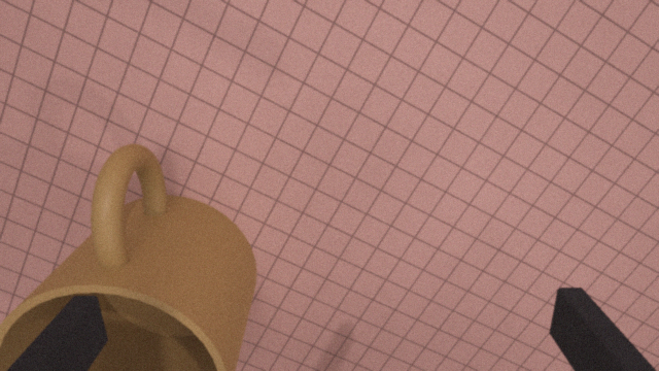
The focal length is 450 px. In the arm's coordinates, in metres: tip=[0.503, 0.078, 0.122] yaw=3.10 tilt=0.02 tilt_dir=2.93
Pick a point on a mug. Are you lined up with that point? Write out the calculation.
Mug: at (157, 269)
Spot straight below the gripper: (324, 165)
Error right in the image ≈ -0.060 m
Error up in the image ≈ -0.017 m
Image right, in the arm's axes = (cos(yaw), sin(yaw)) = (cos(3.10), sin(3.10)) = (-0.999, 0.042)
Image up, in the arm's axes = (-sin(yaw), cos(yaw)) = (-0.042, -0.999)
Move = error right × image right + error up × image up = -0.060 × (-0.999, 0.042) + (-0.017) × (-0.042, -0.999) = (0.061, 0.014) m
New position = tip + move = (0.503, 0.078) + (0.061, 0.014) = (0.564, 0.092) m
Distance to move = √(0.061² + 0.014²) = 0.063 m
Lined up (within 0.02 m)? 0.063 ≥ 0.02, so no
